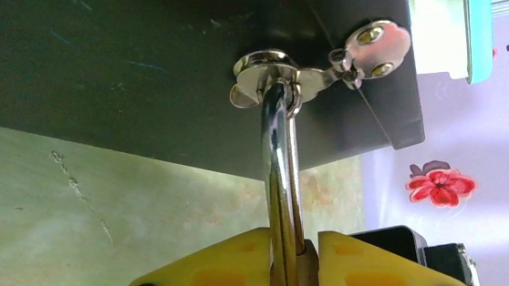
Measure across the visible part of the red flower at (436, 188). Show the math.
Physical size ≈ 12.0 cm
Edges: (406, 188), (475, 188)
Size in pixels = 475 − 406 = 69 px
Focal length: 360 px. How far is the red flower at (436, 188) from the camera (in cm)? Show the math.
Distance from the camera = focal length × physical size ÷ size in pixels = 360 × 12.0 ÷ 69 = 62.6 cm
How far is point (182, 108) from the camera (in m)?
0.11
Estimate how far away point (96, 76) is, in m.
0.09
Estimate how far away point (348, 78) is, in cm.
9.3
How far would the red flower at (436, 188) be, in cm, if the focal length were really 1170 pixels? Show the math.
Distance from the camera = focal length × physical size ÷ size in pixels = 1170 × 12.0 ÷ 69 = 203.5 cm
